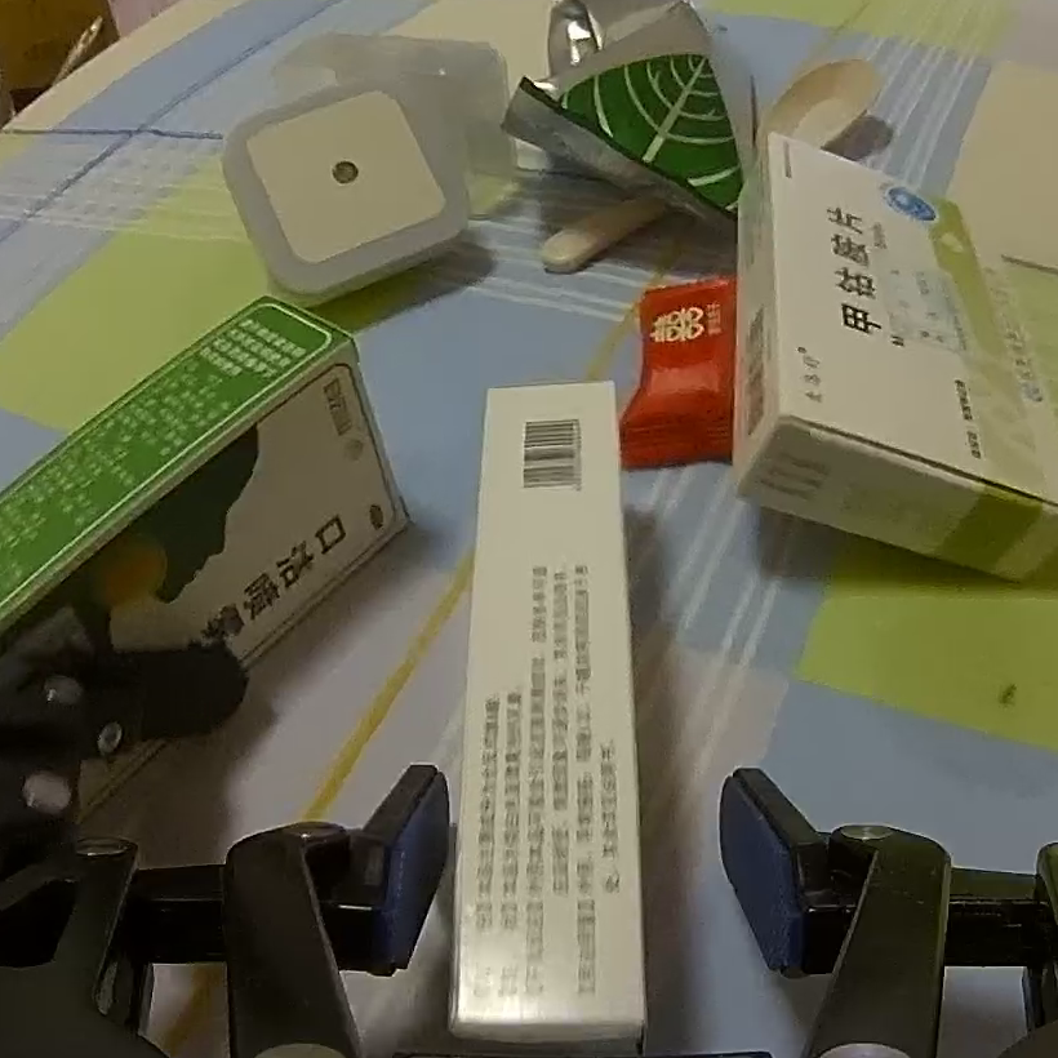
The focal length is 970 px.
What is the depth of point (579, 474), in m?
0.157
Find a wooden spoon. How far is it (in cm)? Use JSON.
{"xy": [823, 97], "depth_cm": 31.7}
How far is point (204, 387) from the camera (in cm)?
17.5
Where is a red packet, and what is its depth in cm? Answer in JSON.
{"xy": [688, 369], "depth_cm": 22.6}
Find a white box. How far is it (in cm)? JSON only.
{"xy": [551, 698], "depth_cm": 13.0}
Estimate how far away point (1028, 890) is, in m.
0.087
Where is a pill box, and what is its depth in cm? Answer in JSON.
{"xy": [893, 363], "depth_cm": 19.2}
